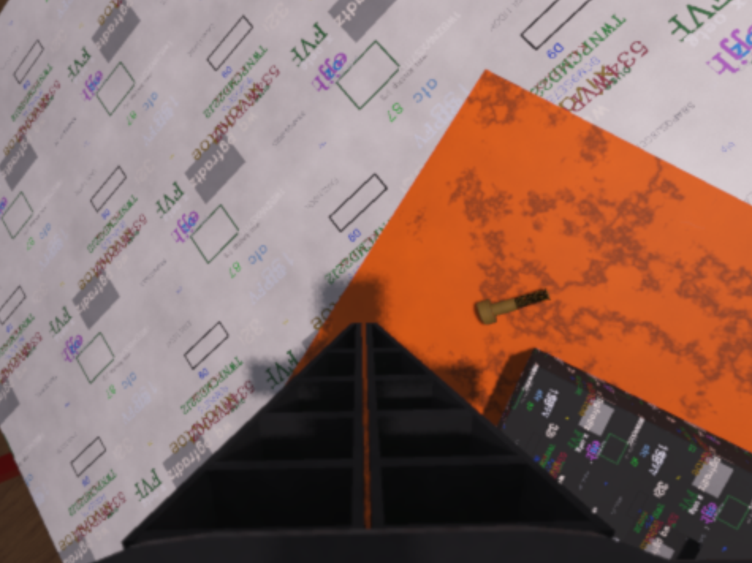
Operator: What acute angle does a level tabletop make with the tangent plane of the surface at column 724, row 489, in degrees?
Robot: 0
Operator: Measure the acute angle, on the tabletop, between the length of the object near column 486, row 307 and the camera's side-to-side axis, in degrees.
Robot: 20
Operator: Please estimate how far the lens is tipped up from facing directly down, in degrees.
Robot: 20
